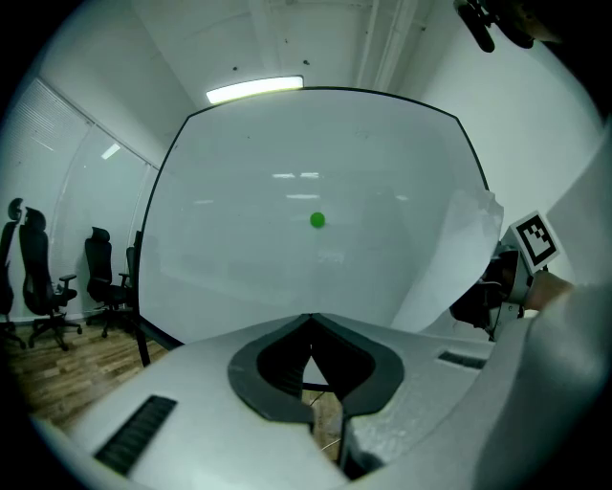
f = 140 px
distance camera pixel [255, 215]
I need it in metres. Around 0.317 m.
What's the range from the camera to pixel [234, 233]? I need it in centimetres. About 31.8 cm from the camera.
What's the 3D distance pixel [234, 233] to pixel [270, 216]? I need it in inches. Around 3.8 in.
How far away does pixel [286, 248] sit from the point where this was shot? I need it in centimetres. Estimated at 29.9 cm.
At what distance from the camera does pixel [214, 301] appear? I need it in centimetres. That's 30.4 cm.
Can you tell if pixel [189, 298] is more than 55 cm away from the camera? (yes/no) no
